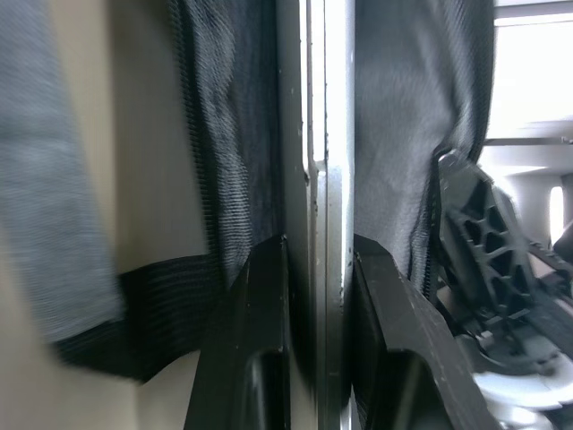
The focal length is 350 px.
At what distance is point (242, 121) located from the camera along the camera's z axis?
0.084 meters

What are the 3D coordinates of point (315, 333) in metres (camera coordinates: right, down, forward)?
(0.006, 0.024, 0.070)

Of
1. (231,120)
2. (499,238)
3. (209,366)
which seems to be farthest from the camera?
(499,238)

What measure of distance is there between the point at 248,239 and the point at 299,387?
0.037 metres

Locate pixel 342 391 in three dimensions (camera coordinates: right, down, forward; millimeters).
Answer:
(12, 37, 73)

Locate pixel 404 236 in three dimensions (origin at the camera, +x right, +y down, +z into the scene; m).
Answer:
(0.040, 0.008, 0.117)

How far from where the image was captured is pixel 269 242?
8.2cm

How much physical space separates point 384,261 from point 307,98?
0.124 ft

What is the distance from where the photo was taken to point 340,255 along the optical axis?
68 mm

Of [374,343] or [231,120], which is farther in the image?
[231,120]

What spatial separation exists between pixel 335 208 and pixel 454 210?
0.066m

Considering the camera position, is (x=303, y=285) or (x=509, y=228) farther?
(x=509, y=228)

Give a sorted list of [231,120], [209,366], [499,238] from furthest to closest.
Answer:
[499,238] → [231,120] → [209,366]

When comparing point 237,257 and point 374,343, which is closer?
point 374,343

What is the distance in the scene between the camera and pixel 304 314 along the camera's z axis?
0.074 meters

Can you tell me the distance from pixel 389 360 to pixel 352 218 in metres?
0.027

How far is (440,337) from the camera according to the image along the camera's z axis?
61mm

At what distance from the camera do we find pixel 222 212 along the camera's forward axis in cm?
8.7

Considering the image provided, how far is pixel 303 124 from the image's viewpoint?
0.067 m

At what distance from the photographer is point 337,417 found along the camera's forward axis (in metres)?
0.075

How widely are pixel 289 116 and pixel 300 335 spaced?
0.156ft

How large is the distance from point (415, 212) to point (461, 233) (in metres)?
0.016

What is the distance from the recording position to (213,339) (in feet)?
0.202
